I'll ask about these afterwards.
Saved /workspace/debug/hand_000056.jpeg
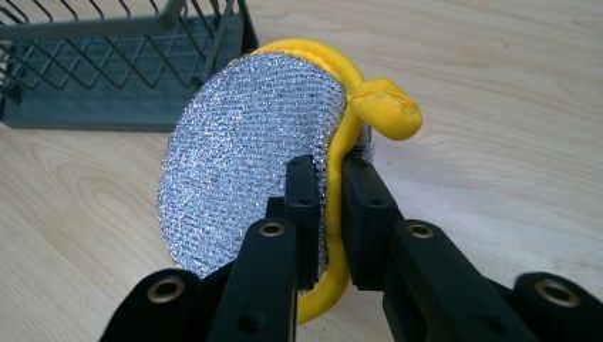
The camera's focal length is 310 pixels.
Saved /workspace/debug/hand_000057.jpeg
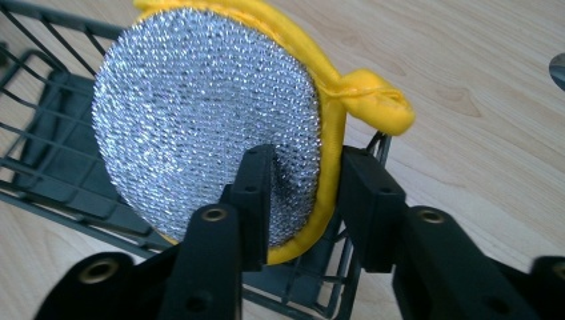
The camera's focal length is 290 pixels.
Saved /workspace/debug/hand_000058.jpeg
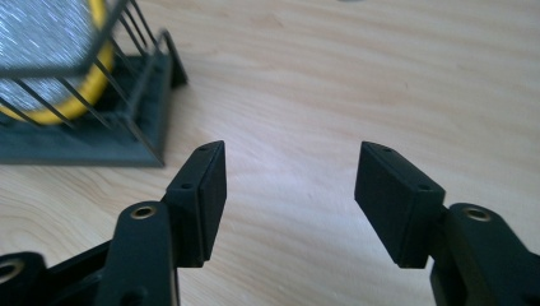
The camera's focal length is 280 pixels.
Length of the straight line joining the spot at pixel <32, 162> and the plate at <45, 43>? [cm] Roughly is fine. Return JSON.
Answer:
{"estimate_cm": 11}
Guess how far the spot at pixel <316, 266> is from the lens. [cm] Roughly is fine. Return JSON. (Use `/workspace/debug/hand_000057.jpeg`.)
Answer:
{"estimate_cm": 17}
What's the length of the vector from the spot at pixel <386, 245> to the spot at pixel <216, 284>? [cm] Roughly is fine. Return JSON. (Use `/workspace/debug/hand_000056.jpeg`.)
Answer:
{"estimate_cm": 4}
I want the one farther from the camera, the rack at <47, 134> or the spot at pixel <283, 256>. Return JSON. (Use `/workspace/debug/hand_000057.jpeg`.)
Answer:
{"estimate": "rack at <47, 134>"}
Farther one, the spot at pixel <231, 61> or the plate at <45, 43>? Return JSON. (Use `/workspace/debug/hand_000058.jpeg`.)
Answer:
{"estimate": "spot at pixel <231, 61>"}
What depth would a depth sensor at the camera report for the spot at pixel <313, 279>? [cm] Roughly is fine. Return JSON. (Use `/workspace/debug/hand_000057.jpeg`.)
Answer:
{"estimate_cm": 17}
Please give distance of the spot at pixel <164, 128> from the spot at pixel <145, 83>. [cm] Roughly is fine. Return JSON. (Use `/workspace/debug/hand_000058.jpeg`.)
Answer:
{"estimate_cm": 4}
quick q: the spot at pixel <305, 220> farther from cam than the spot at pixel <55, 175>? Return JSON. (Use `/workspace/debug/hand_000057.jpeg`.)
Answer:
{"estimate": false}
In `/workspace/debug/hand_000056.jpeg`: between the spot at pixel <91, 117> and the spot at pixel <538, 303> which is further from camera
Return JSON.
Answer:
{"estimate": "spot at pixel <91, 117>"}
